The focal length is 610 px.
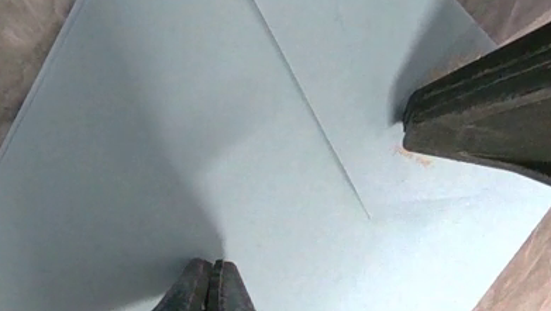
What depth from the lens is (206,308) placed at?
108mm

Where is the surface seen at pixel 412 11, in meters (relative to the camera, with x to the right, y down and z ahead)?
(0.032, -0.034, 0.149)

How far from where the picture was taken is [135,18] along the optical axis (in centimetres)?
10.7

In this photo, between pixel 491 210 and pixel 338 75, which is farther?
pixel 491 210

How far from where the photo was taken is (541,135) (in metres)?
0.147

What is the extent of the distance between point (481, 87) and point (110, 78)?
85 millimetres

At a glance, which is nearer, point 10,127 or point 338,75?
point 10,127

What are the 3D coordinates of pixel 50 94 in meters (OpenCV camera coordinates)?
(-0.039, -0.010, 0.104)

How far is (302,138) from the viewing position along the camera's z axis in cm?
14.8

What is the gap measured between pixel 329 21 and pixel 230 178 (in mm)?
41

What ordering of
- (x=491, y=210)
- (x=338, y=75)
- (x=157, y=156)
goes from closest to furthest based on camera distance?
(x=157, y=156), (x=338, y=75), (x=491, y=210)

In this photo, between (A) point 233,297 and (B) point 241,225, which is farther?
(B) point 241,225

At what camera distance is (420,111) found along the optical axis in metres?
0.154

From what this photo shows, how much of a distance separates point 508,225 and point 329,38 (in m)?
0.144

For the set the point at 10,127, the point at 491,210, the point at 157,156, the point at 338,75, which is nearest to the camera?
the point at 10,127

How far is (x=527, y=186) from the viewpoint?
0.237 meters

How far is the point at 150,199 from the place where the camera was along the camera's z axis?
0.421 ft

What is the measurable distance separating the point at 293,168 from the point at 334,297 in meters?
0.063

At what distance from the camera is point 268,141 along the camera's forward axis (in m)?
0.141

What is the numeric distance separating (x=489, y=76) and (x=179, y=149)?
0.240 feet

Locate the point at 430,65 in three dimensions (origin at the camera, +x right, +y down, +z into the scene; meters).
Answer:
(0.040, -0.023, 0.163)

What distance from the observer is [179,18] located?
11.3 centimetres

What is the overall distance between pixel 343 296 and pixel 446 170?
0.052m
